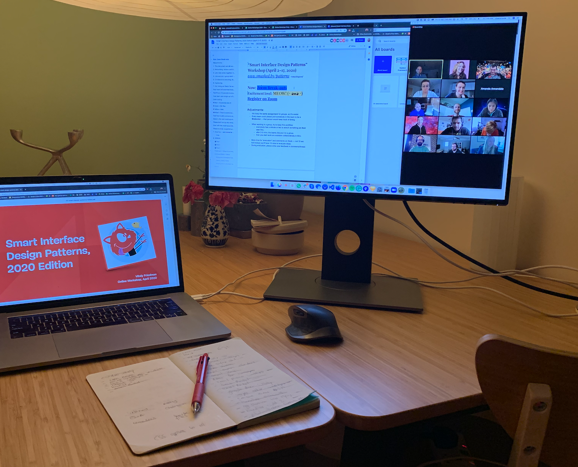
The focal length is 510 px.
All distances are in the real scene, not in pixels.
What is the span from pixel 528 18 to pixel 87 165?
5.07 ft

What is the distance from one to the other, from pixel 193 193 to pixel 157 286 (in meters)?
0.58

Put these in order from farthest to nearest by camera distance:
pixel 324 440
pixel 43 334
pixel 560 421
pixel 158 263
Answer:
pixel 324 440 → pixel 158 263 → pixel 43 334 → pixel 560 421

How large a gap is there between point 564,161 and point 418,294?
488 millimetres

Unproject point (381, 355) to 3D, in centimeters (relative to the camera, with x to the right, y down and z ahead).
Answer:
(14, 19, 80)

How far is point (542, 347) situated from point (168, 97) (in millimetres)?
1804

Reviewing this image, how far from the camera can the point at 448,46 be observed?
96 cm

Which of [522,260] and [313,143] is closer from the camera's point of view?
[313,143]

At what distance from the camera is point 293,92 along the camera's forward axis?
105 centimetres

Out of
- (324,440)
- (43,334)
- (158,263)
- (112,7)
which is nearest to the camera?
(43,334)

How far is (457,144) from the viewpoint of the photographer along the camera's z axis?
0.98m

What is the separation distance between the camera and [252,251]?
144cm

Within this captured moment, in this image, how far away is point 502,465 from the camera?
969 mm

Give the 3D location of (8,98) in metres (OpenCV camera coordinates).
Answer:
(-0.96, -0.46, 1.74)

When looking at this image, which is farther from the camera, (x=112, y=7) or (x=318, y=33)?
(x=112, y=7)

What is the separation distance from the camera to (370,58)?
994 mm

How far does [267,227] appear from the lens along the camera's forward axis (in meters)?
1.38

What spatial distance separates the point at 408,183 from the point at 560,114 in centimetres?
46

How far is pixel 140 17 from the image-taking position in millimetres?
1917

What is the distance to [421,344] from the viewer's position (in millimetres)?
845

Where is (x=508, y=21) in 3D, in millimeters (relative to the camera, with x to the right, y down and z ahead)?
(404, -392, 930)

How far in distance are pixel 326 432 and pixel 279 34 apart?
2.53 feet

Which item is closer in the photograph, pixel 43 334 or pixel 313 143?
pixel 43 334
